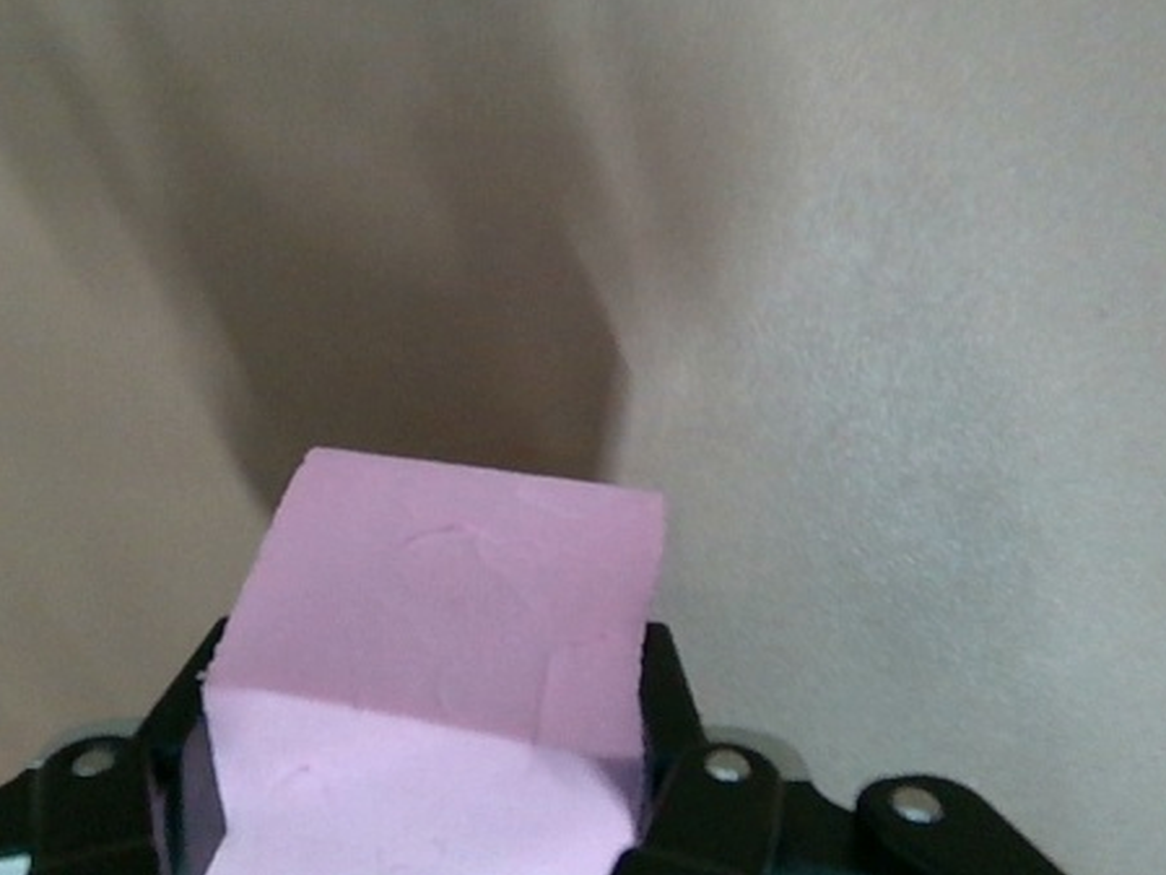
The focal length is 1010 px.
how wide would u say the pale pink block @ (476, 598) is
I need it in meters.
0.053
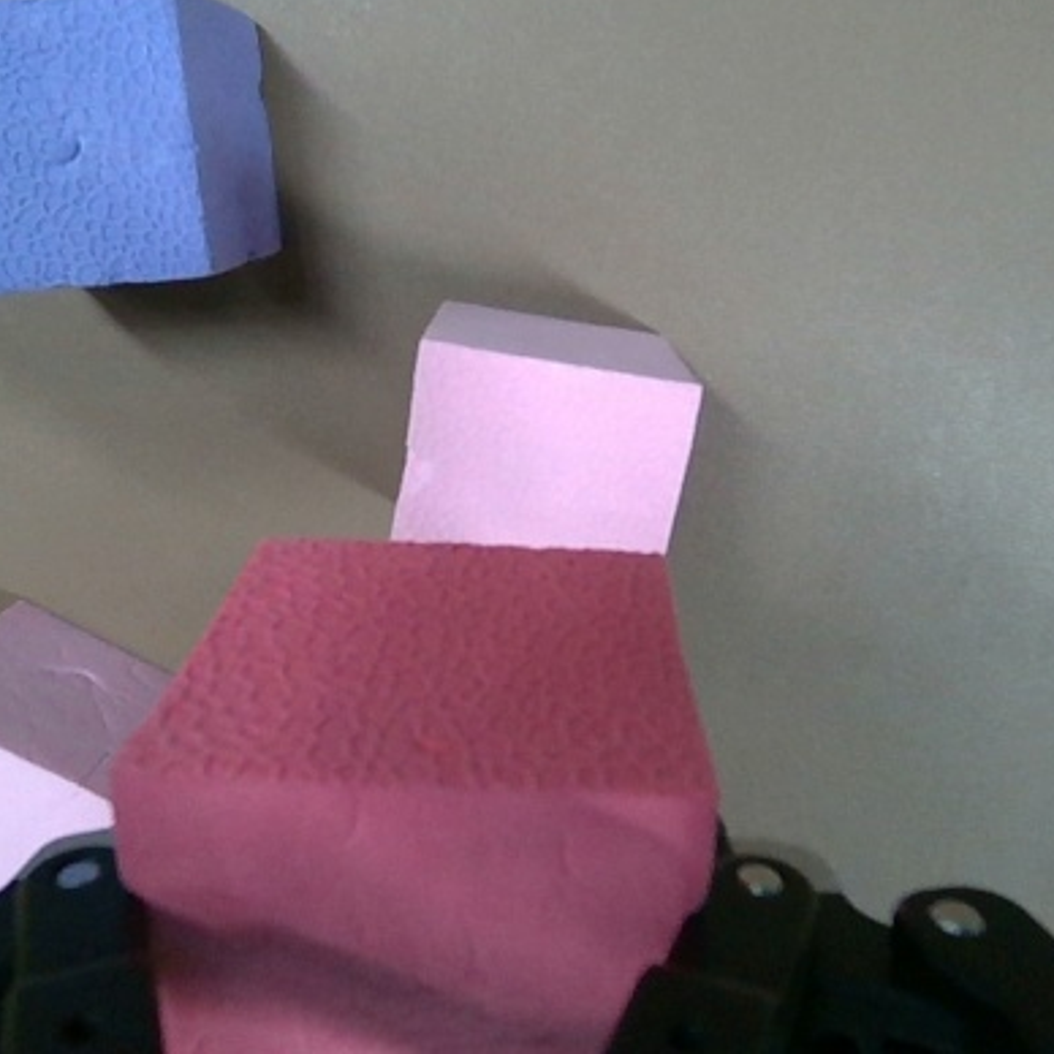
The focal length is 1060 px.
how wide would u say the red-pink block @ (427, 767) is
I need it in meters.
0.057
